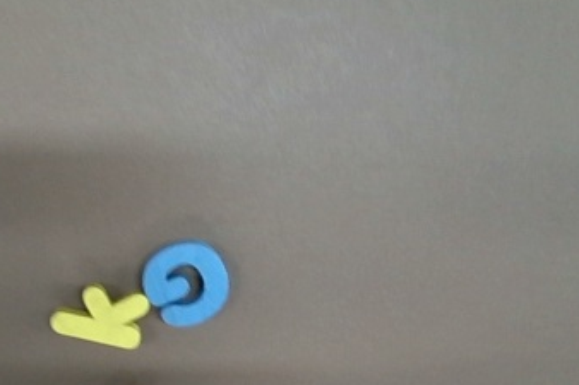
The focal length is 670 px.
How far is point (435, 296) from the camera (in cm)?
26.8
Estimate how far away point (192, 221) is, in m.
0.25
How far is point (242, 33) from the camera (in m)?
0.23
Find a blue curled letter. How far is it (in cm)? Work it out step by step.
Pixel: (185, 305)
Opposite edges: (164, 247), (211, 317)
Apparent span = sqrt((211 - 164)**2 + (317 - 247)**2) = 84 px
Actual span ~ 3.2 cm
Distance from the camera = focal length * actual span / apparent span = 670 * 3.2 / 84 = 25.5 cm
